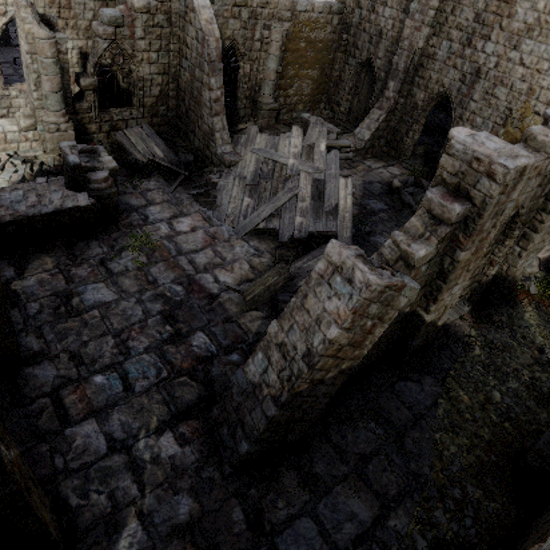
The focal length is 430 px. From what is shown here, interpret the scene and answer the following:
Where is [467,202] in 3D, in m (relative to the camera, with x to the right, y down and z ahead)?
(3.93, -1.51, 8.51)

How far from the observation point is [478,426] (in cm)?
1073

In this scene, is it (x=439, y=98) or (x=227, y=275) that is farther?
(x=439, y=98)

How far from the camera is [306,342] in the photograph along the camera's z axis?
8.09 m

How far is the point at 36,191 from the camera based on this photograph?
1226cm

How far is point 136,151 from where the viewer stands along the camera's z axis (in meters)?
16.7

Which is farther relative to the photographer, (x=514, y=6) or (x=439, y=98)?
(x=439, y=98)

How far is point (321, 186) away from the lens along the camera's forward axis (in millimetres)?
15671

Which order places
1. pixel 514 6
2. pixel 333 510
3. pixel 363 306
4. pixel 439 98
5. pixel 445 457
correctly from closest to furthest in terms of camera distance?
pixel 363 306 < pixel 333 510 < pixel 445 457 < pixel 514 6 < pixel 439 98

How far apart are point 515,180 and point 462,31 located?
12522 mm

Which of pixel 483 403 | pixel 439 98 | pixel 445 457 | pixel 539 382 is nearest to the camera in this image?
pixel 445 457

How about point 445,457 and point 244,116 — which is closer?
point 445,457

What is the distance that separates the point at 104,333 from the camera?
10.9 meters

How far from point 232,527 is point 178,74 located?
1638cm

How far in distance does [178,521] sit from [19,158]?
13.4m

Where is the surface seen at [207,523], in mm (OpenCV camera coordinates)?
(-1198, 4378, 8311)

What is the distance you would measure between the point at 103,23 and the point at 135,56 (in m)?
1.59

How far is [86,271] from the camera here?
12.2 metres

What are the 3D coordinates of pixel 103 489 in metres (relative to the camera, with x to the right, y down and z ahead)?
(-3.12, 3.84, 8.42)

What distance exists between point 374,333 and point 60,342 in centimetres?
732

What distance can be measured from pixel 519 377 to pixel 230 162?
1189 centimetres

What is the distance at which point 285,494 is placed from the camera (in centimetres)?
889

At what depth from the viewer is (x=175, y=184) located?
627 inches
